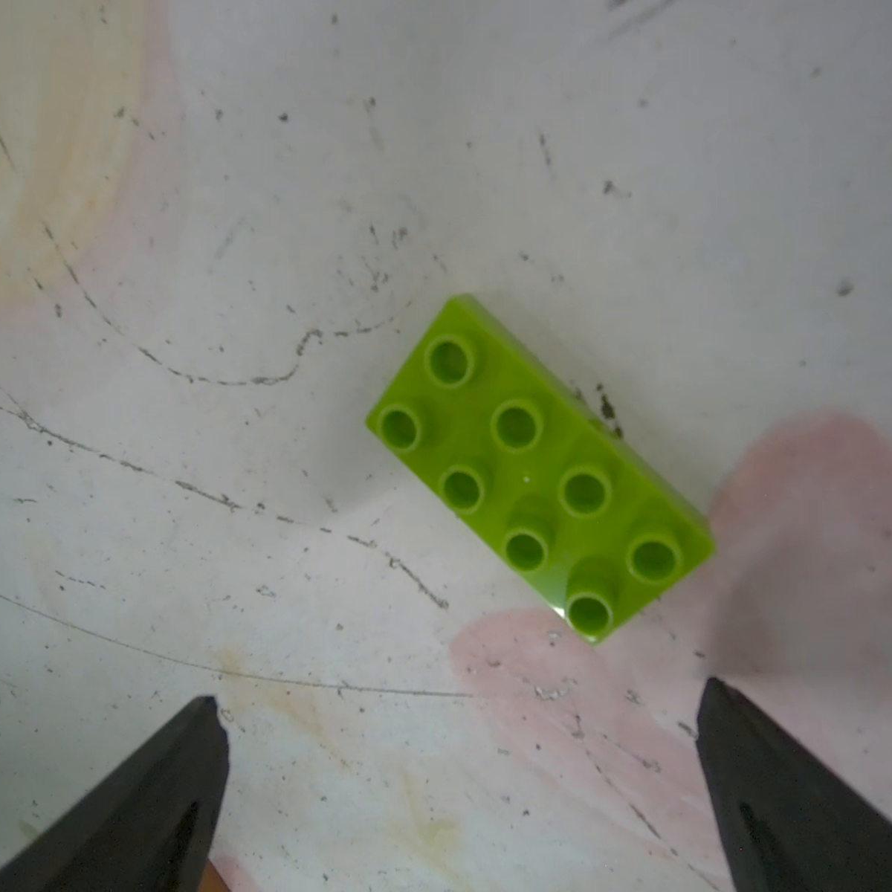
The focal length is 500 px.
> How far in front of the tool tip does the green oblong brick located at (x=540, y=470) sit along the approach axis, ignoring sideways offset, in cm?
1.7 centimeters
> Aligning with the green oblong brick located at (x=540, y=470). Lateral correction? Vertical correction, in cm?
1.4 centimeters to the right, 4.2 centimeters up
